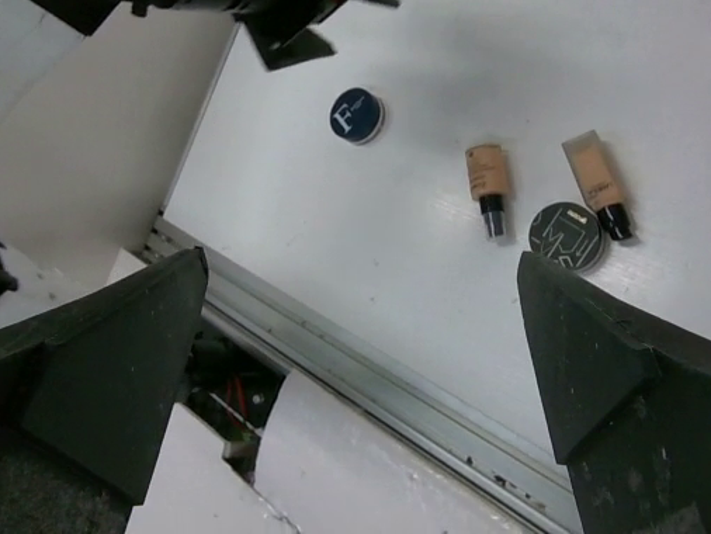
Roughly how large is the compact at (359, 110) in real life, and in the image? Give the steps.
True size ≈ 6.2 cm
Edges: (345, 139), (369, 91)
Size in the image = √((369 − 345)² + (139 − 91)²) = 54 px
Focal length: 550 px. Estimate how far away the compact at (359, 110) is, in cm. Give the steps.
Depth = focal length × true size ÷ size in the image = 550 × 6.2 ÷ 54 = 63.1 cm
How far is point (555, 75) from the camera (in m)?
0.551
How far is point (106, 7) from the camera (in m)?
0.325
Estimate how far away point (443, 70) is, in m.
0.625
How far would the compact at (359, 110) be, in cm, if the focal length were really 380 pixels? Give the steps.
Depth = focal length × true size ÷ size in the image = 380 × 6.2 ÷ 54 = 43.6 cm
